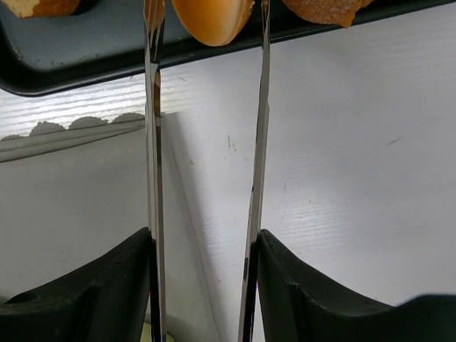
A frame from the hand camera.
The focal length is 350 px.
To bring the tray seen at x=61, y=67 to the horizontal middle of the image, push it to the right.
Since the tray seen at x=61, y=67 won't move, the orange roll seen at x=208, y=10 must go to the left in the image to meet it.
